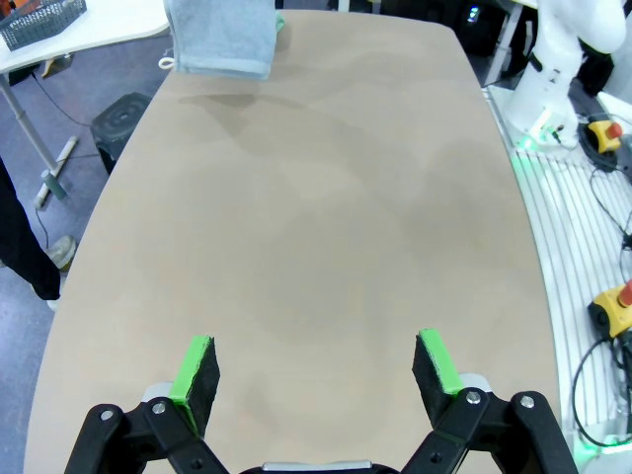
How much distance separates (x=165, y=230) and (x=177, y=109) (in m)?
0.25

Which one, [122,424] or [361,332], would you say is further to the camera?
[361,332]

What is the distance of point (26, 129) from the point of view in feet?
4.47

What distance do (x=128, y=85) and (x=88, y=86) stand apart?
15.42 inches

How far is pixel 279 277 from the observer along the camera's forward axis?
38.2 centimetres

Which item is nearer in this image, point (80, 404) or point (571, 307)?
point (80, 404)

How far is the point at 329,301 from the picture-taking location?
1.212 ft

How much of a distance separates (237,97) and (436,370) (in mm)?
550

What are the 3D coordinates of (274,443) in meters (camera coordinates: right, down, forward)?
(-0.037, 0.185, 0.294)

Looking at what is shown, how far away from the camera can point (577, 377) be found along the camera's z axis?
439 millimetres

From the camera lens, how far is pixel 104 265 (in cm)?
38.5

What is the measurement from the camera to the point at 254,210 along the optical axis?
42.8 cm

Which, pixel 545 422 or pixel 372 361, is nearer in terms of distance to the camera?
pixel 545 422

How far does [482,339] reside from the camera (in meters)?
0.35

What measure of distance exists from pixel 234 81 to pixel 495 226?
0.48 metres

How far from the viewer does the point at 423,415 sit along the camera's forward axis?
30.8 centimetres

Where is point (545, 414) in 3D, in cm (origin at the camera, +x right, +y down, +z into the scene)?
(6.4, 4.7, 7.6)
